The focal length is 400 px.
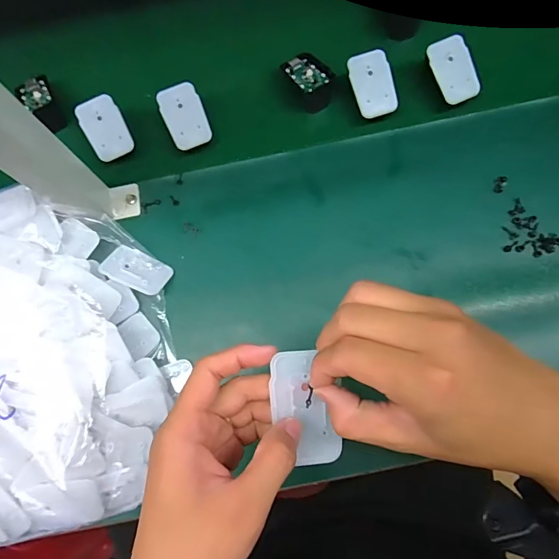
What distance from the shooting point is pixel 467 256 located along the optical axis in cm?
42.4

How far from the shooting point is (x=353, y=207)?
1.411 ft

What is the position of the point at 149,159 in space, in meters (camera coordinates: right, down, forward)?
(-0.155, -0.142, 0.478)

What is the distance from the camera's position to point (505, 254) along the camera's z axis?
422 mm

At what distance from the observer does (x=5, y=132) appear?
322 mm

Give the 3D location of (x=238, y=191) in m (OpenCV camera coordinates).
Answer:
(-0.046, -0.097, 0.445)

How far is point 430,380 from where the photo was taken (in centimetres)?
17.9

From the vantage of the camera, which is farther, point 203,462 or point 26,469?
point 26,469

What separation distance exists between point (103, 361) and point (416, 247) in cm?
33.4

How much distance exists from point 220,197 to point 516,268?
0.323 m

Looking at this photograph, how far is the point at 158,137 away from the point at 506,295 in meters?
0.432

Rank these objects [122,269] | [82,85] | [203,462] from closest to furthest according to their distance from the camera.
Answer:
[203,462] < [122,269] < [82,85]

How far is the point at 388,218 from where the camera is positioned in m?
0.432

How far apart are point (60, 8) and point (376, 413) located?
837mm

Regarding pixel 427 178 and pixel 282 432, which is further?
pixel 427 178

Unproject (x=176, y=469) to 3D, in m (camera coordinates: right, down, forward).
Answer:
(-0.054, 0.100, 0.211)

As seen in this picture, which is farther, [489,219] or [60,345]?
[489,219]

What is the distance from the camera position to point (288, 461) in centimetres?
21.6

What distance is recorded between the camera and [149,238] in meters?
0.445

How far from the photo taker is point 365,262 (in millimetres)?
422

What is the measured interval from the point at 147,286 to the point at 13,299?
12.0cm

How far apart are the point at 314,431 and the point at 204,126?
0.358 m

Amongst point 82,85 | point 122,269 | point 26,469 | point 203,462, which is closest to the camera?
point 203,462
